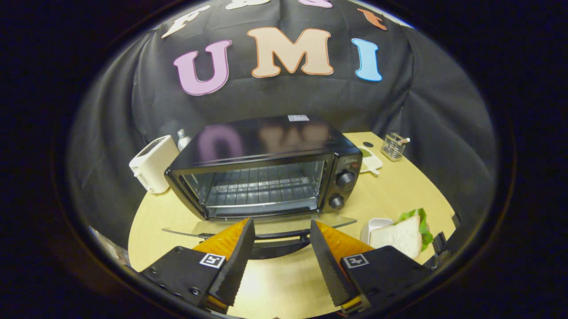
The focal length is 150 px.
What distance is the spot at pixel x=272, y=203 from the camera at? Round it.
31 centimetres

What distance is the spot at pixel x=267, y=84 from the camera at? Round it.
51 centimetres

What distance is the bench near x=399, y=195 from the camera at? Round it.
34 centimetres

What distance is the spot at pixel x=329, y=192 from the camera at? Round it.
26 centimetres

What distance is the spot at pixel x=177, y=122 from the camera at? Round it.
54 centimetres

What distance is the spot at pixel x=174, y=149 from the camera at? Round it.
45 centimetres

